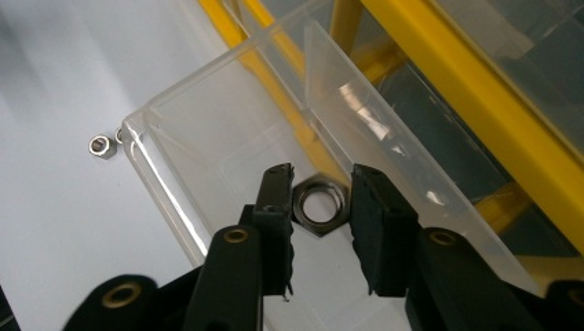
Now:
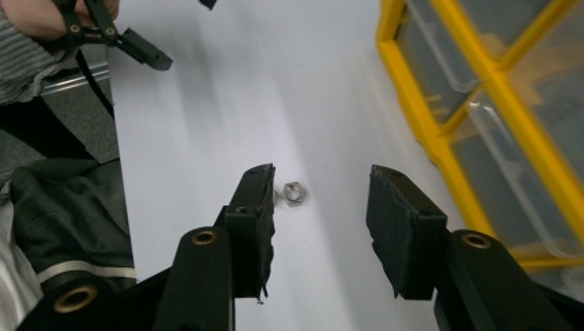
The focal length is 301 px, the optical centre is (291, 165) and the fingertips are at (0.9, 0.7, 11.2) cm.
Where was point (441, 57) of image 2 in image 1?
out of view
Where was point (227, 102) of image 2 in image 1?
[46, 69]
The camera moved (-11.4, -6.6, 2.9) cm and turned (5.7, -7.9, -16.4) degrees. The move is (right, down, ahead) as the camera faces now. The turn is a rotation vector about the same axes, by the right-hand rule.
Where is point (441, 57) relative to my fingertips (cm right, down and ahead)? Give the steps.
In image 1: out of view, so can't triangulate
Estimated depth ≈ 23.1 cm
Right of the camera = (x - centre x) · depth / focal length = (441 - 291) · 23.1 / 301 = 11.5 cm
Down from the camera = (y - centre y) · depth / focal length = (57 - 165) · 23.1 / 301 = -8.3 cm
Offset = (right, down, depth) - fingertips = (11.5, -8.3, 23.1) - (0.9, 0.7, 11.2) = (10.6, -9.0, 11.9) cm
Between the fingers? no
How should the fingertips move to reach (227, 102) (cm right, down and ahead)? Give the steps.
In image 1: (46, 69)
Lens distortion: small
Without the rotation = (46, 69) rotated by (-5.7, 7.9, 16.4) degrees = (142, 56)
Shift in x = 142 - 227 = -85 px
Pixels from centre = 142 - 291 = -149 px
Depth = (focal length · move right - pixels from centre · move ahead) / shift = (301 · (-11.4) - (-149) · 2.9) / (-85) = (-3431.4 - (-432.1)) / (-85) = -2999.3 / (-85) = 35.3 cm
Right of the camera = (x - centre x) · depth / focal length = (227 - 291) · 35.3 / 301 = -7.5 cm
Down from the camera = (y - centre y) · depth / focal length = (102 - 165) · 35.3 / 301 = -7.4 cm
Offset = (right, down, depth) - fingertips = (-7.5, -7.4, 35.3) - (0.9, 0.7, 11.2) = (-8.4, -8.1, 24.1) cm
Between the fingers? no
